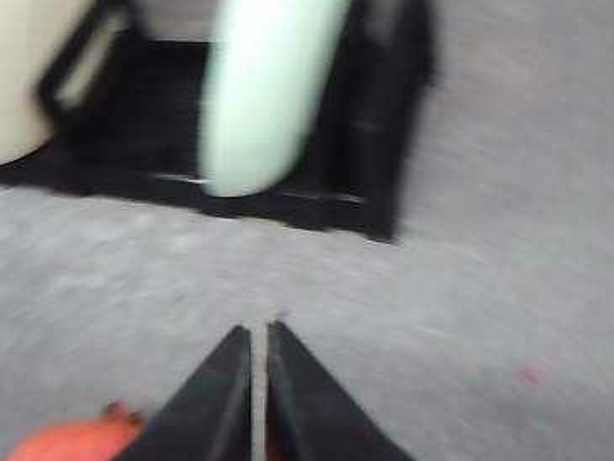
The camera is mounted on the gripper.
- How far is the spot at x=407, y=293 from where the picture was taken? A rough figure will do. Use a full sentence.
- Looking through the camera, the spot at x=407, y=293 is about 34 centimeters away.
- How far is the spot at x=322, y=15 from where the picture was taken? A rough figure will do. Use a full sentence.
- Looking through the camera, the spot at x=322, y=15 is about 26 centimeters away.
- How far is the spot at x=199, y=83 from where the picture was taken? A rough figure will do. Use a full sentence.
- Looking through the camera, the spot at x=199, y=83 is about 45 centimeters away.
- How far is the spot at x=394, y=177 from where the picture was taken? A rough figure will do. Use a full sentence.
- Looking through the camera, the spot at x=394, y=177 is about 35 centimeters away.
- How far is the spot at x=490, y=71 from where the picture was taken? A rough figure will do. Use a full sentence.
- Looking through the camera, the spot at x=490, y=71 is about 42 centimeters away.
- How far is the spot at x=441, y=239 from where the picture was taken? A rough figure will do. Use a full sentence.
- Looking through the camera, the spot at x=441, y=239 is about 36 centimeters away.
